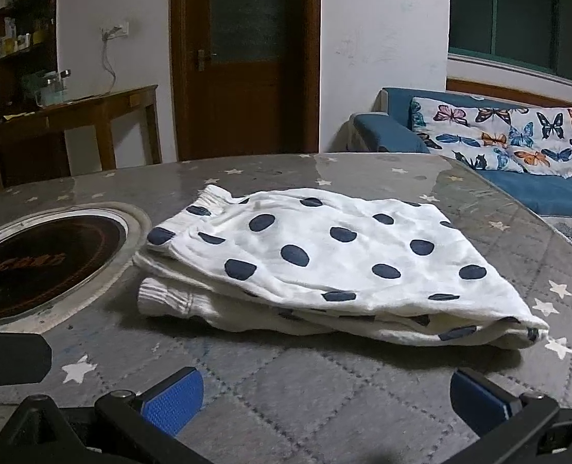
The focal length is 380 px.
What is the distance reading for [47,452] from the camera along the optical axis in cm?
5.3

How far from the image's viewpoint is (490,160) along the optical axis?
179.7 centimetres

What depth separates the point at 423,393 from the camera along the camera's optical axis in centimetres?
17.8

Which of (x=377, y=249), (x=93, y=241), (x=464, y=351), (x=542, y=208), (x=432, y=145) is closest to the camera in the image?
(x=464, y=351)

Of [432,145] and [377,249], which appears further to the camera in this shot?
[432,145]

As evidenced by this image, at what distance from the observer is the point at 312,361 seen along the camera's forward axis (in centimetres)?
20.7

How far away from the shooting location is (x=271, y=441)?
159 mm

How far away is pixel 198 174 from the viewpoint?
567 millimetres

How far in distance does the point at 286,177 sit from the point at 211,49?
210.5cm

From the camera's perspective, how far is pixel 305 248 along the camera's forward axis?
26.5 cm

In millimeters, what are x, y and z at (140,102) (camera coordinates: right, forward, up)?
(-785, 1880, 707)

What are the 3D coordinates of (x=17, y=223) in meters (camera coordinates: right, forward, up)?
(-0.386, 0.452, 0.025)

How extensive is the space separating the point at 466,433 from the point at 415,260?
141 millimetres

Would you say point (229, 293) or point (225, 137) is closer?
point (229, 293)

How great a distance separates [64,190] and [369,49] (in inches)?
76.57

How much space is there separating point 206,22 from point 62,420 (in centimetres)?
255.8

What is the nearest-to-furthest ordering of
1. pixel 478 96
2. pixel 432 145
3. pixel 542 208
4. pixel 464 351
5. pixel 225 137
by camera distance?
pixel 464 351 → pixel 542 208 → pixel 432 145 → pixel 478 96 → pixel 225 137

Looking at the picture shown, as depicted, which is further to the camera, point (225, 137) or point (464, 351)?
point (225, 137)

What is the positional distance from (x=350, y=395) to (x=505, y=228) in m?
0.289

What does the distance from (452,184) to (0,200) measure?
77.8 centimetres

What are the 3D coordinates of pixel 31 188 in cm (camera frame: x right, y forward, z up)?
(-49.3, 61.9, 10.0)

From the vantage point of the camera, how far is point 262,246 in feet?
0.869

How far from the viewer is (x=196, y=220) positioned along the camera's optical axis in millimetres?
281
